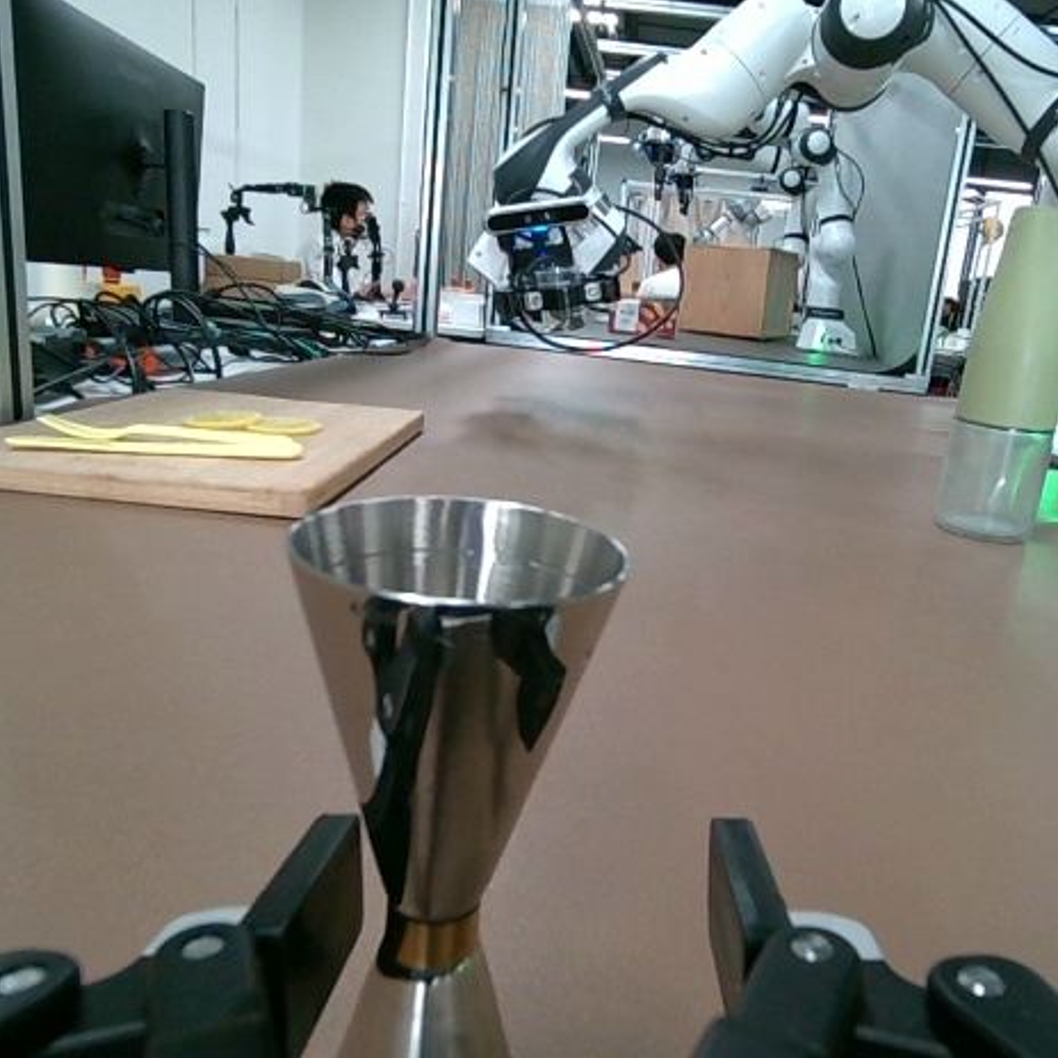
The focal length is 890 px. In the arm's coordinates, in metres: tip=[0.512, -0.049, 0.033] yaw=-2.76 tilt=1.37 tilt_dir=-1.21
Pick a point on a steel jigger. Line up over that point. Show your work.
Steel jigger: at (454, 714)
Spot straight below the gripper: (520, 1053)
Offset right in the image ≈ -0.010 m
Offset up in the image ≈ -0.047 m, after correcting for the viewing angle (in raw pixels, the point is above the landing spot)
Image right, in the arm's axes = (cos(yaw), sin(yaw)) = (cos(-2.76), sin(-2.76)) = (-0.928, -0.372)
Image up, in the arm's axes = (-sin(yaw), cos(yaw)) = (0.372, -0.928)
Move = offset right · image right + offset up · image up = -0.010 · (-0.928, -0.372) + (-0.047) · (0.372, -0.928) = (-0.008, 0.047) m
Target = tip + move = (0.512, -0.049) + (-0.008, 0.047) = (0.504, -0.002) m
Length of the move = √((-0.008)² + 0.047²) = 0.048 m
Lined up before the move (within 0.02 m)? 0.048 ≥ 0.02, so no
